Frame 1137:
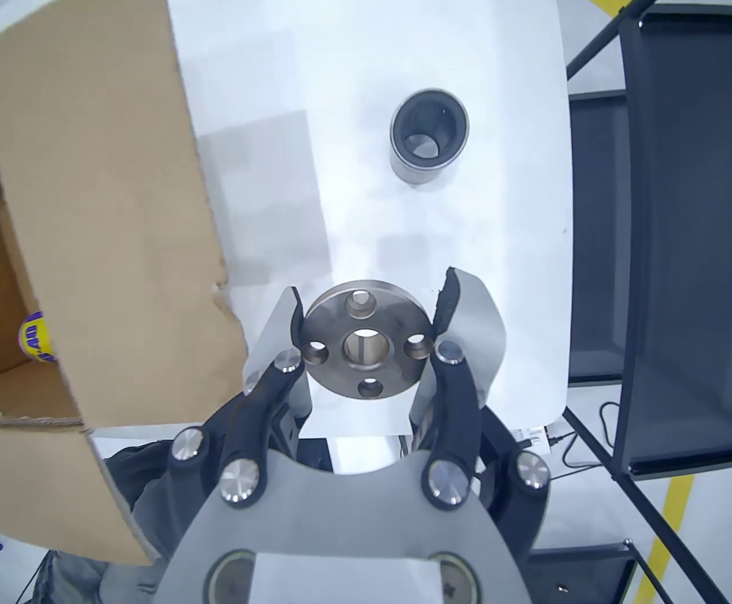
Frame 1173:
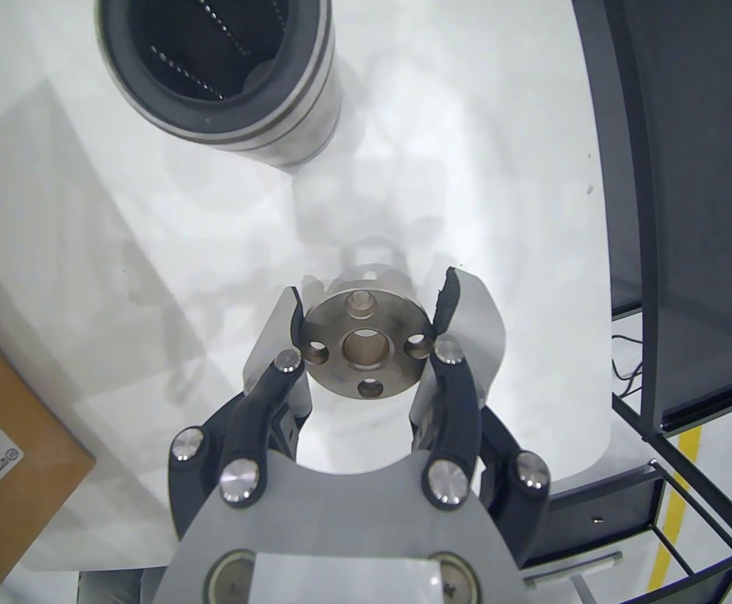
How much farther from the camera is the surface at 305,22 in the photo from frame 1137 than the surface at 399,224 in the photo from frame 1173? 9.0 centimetres
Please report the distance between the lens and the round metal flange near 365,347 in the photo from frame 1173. 10.8 centimetres
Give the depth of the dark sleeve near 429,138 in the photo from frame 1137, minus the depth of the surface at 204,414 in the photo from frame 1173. 5.9 centimetres
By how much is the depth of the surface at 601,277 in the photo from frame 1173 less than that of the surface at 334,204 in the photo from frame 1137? 11.9 centimetres
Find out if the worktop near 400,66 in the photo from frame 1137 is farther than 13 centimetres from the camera yes
